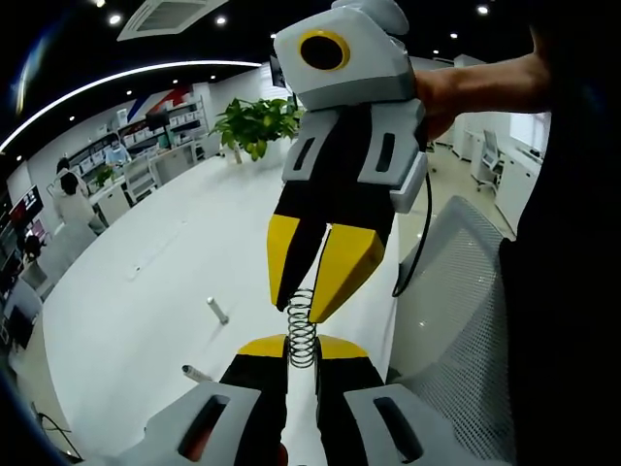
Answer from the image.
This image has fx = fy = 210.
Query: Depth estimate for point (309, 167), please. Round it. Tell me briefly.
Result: Depth: 11 centimetres.
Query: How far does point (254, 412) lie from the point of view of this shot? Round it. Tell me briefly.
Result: Close to 4 centimetres.
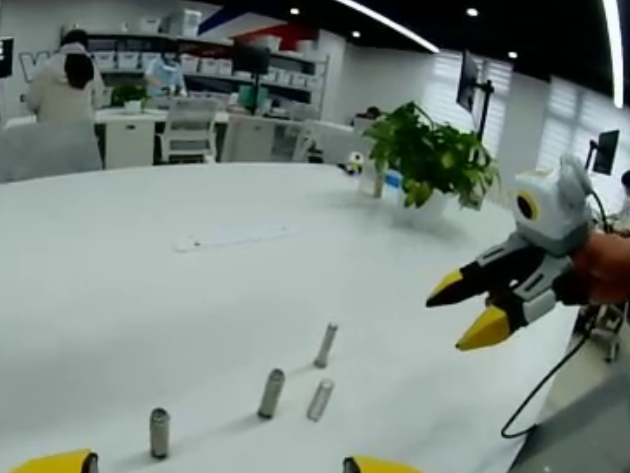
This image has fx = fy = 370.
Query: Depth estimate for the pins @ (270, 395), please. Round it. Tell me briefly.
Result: Depth: 30 centimetres.
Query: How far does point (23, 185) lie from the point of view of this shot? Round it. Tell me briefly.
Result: Close to 79 centimetres.
